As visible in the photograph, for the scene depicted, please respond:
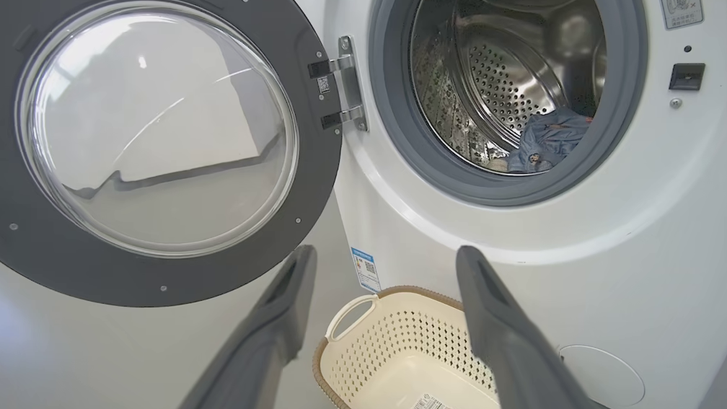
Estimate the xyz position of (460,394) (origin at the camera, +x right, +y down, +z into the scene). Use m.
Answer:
(0.145, 0.284, 0.529)

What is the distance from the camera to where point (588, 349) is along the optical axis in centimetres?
42.5

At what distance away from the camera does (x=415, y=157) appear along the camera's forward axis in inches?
19.49

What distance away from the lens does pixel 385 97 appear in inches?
18.98

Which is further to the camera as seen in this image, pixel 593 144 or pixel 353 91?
pixel 353 91

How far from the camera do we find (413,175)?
51.4 cm

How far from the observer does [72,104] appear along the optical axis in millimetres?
342

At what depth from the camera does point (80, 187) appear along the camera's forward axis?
0.37m

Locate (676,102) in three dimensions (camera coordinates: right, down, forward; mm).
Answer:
(251, -82, 267)

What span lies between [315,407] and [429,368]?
0.19 m

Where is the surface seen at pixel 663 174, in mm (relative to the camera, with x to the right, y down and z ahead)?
(264, -26, 296)

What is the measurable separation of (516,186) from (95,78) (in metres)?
0.46

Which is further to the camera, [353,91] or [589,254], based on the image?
[353,91]

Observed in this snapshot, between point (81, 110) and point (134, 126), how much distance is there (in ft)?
0.15

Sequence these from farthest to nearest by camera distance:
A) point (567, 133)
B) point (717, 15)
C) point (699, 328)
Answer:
point (567, 133), point (699, 328), point (717, 15)

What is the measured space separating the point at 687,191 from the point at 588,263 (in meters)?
0.12

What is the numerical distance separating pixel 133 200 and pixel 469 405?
1.707 ft

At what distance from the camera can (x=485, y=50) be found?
1.993 ft

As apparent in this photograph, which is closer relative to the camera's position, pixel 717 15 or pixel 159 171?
pixel 717 15

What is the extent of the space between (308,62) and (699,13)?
38.8 centimetres

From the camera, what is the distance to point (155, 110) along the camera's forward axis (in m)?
0.38

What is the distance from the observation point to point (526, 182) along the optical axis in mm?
399

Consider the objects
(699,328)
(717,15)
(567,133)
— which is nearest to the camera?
(717,15)
